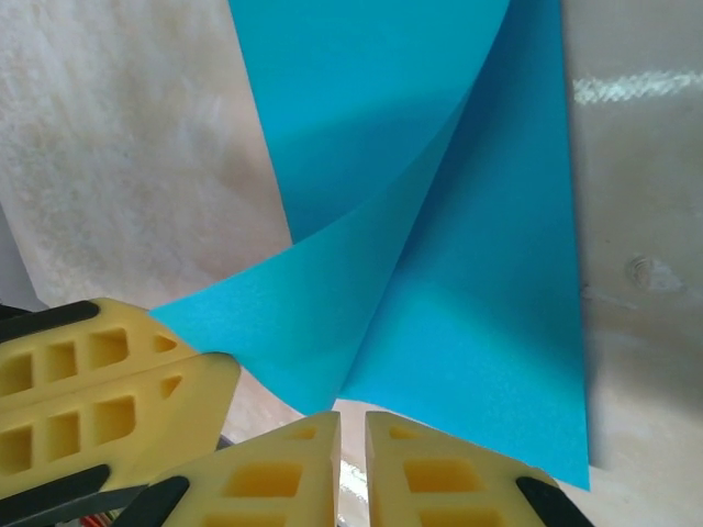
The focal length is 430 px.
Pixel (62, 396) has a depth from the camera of 107mm.
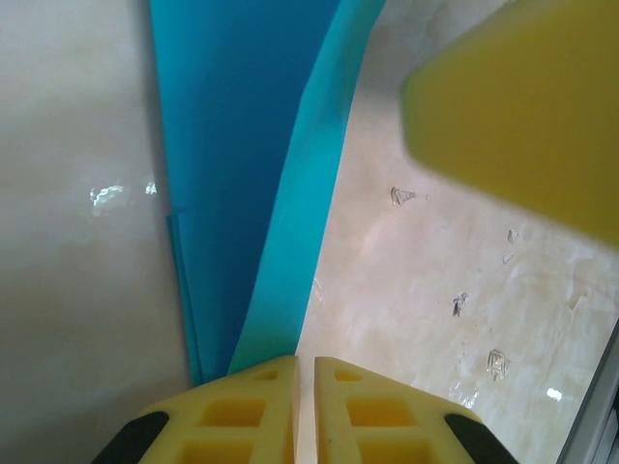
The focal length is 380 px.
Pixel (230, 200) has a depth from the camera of 81mm.
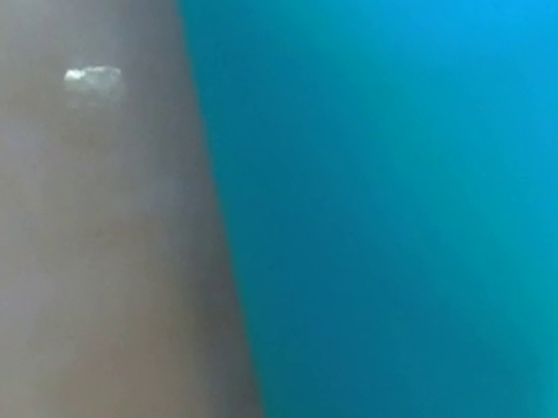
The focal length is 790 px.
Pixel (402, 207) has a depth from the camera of 86mm.
